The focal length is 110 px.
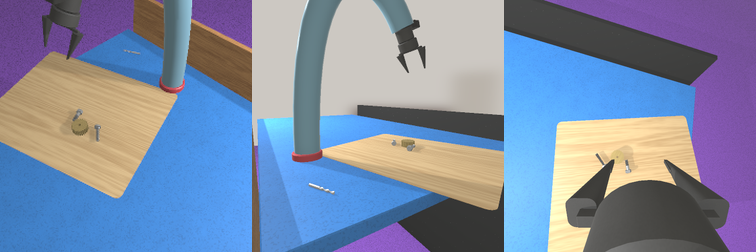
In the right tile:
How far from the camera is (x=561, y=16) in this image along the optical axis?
44.4 cm

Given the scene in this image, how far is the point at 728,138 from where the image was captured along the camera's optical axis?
5.022 ft

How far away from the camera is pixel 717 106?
5.408 feet

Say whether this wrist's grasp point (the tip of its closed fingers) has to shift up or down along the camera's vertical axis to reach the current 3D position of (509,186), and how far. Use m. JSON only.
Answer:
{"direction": "down", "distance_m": 0.150}

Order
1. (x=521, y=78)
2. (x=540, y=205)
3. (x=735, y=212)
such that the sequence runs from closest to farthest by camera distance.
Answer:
1. (x=540, y=205)
2. (x=521, y=78)
3. (x=735, y=212)

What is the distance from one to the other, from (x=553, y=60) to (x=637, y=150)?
0.546 meters

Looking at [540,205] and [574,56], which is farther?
[574,56]

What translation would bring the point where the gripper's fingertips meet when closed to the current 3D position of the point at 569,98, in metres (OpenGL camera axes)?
(-0.265, 0.161, -0.305)

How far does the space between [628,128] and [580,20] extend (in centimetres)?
48.6

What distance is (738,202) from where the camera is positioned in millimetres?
1322

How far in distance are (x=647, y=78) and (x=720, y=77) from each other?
2.027 m

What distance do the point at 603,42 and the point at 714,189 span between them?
1852 mm

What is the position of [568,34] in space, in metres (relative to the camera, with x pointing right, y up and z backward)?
(-0.291, 0.435, -0.507)

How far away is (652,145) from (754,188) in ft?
6.351

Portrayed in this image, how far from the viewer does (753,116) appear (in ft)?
5.546

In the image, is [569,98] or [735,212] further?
[735,212]

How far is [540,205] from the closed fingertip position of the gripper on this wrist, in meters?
0.418

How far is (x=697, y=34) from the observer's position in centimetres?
201.1

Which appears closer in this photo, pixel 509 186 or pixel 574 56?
pixel 509 186

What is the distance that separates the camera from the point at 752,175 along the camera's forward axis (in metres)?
1.434

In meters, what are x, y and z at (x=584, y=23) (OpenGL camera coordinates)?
(-0.189, 0.428, -0.448)

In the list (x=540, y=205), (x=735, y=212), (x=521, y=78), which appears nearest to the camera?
(x=540, y=205)

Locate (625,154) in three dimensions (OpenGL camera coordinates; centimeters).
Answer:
(-1.8, -11.2, -41.5)

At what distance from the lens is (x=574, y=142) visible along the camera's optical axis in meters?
0.404

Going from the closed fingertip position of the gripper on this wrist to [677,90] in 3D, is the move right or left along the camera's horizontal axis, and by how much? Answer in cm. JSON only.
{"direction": "right", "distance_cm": 21.7}

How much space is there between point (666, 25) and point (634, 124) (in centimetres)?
248.7

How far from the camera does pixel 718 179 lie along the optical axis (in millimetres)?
1363
